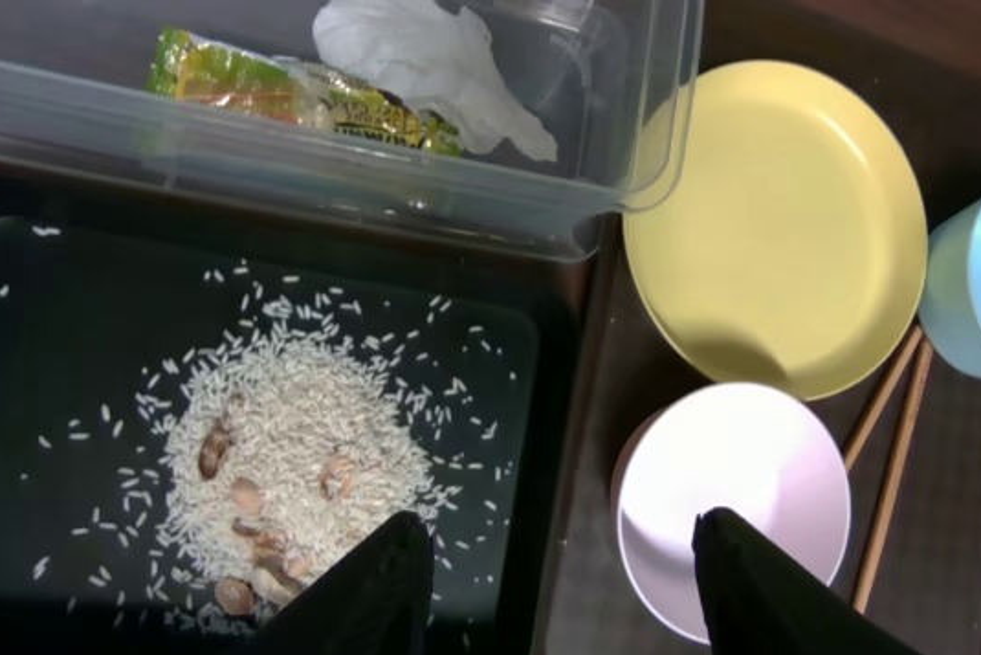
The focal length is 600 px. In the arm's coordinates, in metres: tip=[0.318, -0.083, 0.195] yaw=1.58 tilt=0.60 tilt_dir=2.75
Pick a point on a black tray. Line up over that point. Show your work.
Black tray: pixel (109, 305)
Where the gripper would land: (445, 434)
Error right in the picture ≈ -0.147 m
Error up in the picture ≈ 0.056 m
Picture right, in the arm's axes = (cos(yaw), sin(yaw)) = (cos(1.58), sin(1.58)) = (-0.009, 1.000)
Picture up, in the arm's axes = (-sin(yaw), cos(yaw)) = (-1.000, -0.009)
Move = error right × picture right + error up × picture up = -0.147 × (-0.009, 1.000) + 0.056 × (-1.000, -0.009) = (-0.055, -0.148) m
New position = tip + move = (0.318, -0.083) + (-0.055, -0.148) = (0.263, -0.231) m
Length of the move = √((-0.055)² + (-0.148)²) = 0.158 m
Lined up already (within 0.02 m)? 0.158 ≥ 0.02, so no
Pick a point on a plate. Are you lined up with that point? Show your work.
Plate: pixel (778, 254)
Where the gripper would land: (445, 434)
Error right in the picture ≈ 0.182 m
Error up in the picture ≈ 0.099 m
Picture right, in the arm's axes = (cos(yaw), sin(yaw)) = (cos(1.58), sin(1.58)) = (-0.009, 1.000)
Picture up, in the arm's axes = (-sin(yaw), cos(yaw)) = (-1.000, -0.009)
Move = error right × picture right + error up × picture up = 0.182 × (-0.009, 1.000) + 0.099 × (-1.000, -0.009) = (-0.101, 0.181) m
New position = tip + move = (0.318, -0.083) + (-0.101, 0.181) = (0.217, 0.098) m
Length of the move = √((-0.101)² + 0.181²) = 0.207 m
Lined up (within 0.02 m)? 0.207 ≥ 0.02, so no
